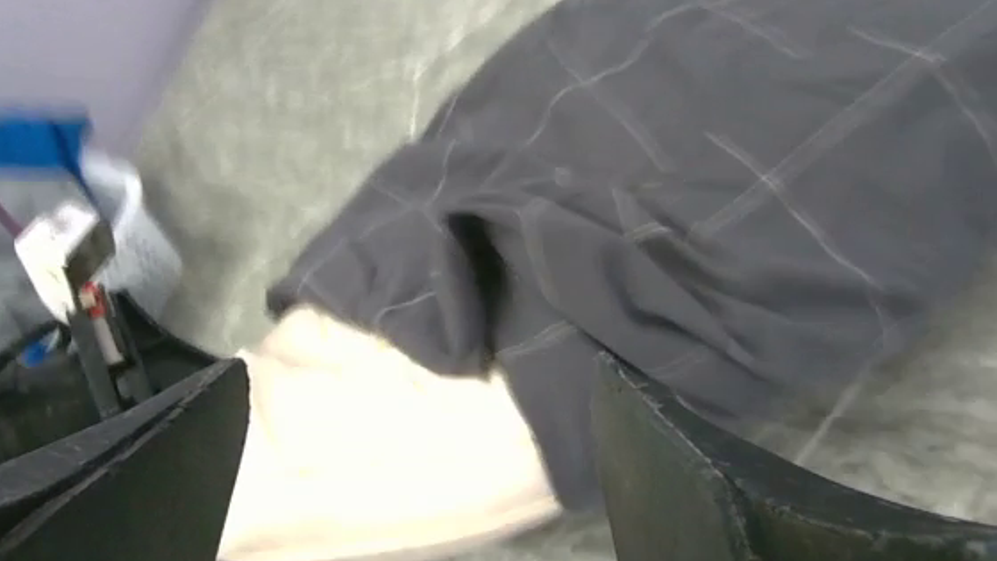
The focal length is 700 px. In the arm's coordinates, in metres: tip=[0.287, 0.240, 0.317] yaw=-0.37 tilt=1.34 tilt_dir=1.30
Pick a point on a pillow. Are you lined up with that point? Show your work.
Pillow: at (374, 465)
Going straight down, the gripper lands at: (653, 533)
Offset right in the picture ~ -0.079 m
Offset up in the picture ~ 0.010 m
Picture right, in the arm's axes = (cos(yaw), sin(yaw)) = (cos(-0.37), sin(-0.37)) = (0.932, -0.362)
Picture up, in the arm's axes = (-sin(yaw), cos(yaw)) = (0.362, 0.932)
Move = offset right * picture right + offset up * picture up = -0.079 * (0.932, -0.362) + 0.010 * (0.362, 0.932) = (-0.070, 0.038) m
Goal = tip + move = (0.287, 0.240) + (-0.070, 0.038) = (0.217, 0.278) m
Distance to move = sqrt((-0.070)**2 + 0.038**2) = 0.080 m
Lined up (within 0.02 m)? 0.080 >= 0.02, so no
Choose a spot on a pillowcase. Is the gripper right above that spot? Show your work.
Pillowcase: at (713, 189)
Going straight down, the gripper lands at: (653, 533)
Offset right in the picture ~ 0.065 m
Offset up in the picture ~ 0.122 m
Picture right, in the arm's axes = (cos(yaw), sin(yaw)) = (cos(-0.37), sin(-0.37)) = (0.932, -0.362)
Picture up, in the arm's axes = (-sin(yaw), cos(yaw)) = (0.362, 0.932)
Move = offset right * picture right + offset up * picture up = 0.065 * (0.932, -0.362) + 0.122 * (0.362, 0.932) = (0.105, 0.090) m
Goal = tip + move = (0.287, 0.240) + (0.105, 0.090) = (0.392, 0.330) m
Distance to move = sqrt(0.105**2 + 0.090**2) = 0.138 m
Lined up (within 0.02 m)? 0.138 >= 0.02, so no
